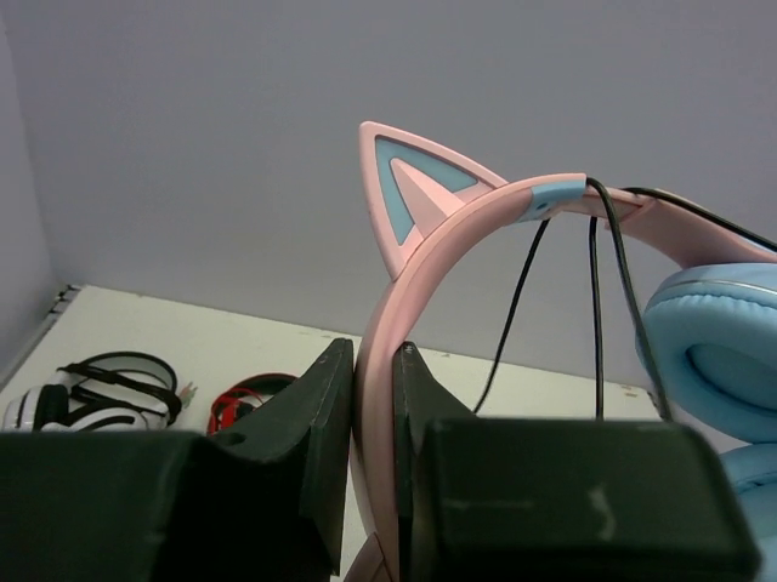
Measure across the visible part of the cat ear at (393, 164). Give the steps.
Actual span ≈ 4.0 cm
Edges: (361, 127), (442, 221)
Span in the image = √((442 - 361)² + (221 - 127)²) = 124 px
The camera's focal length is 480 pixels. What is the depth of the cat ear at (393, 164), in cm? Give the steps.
Distance from the camera = focal length · actual span / span in the image = 480 · 4.0 / 124 = 15.5 cm
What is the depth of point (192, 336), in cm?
77.1
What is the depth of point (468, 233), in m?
0.15
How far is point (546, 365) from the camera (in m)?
0.94
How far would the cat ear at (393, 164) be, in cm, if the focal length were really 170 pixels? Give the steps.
Distance from the camera = focal length · actual span / span in the image = 170 · 4.0 / 124 = 5.5 cm
